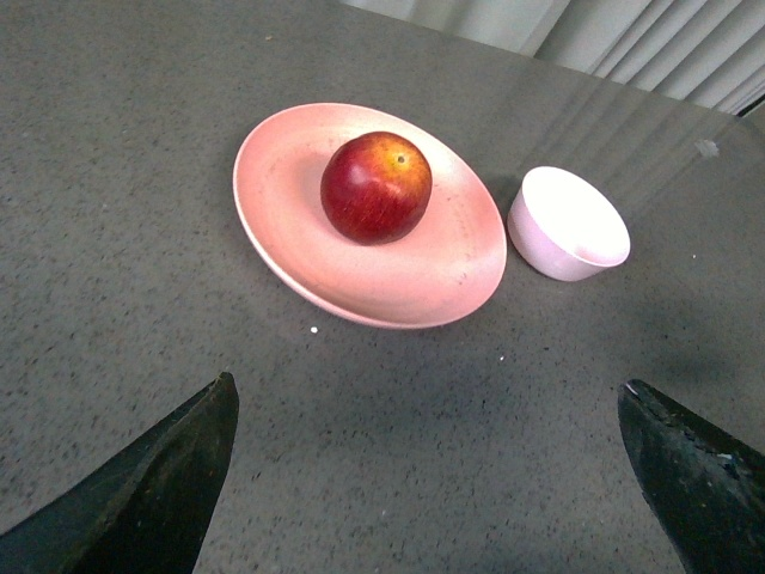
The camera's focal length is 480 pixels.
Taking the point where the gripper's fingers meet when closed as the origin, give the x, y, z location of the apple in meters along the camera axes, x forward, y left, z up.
0.217, 0.013, 0.098
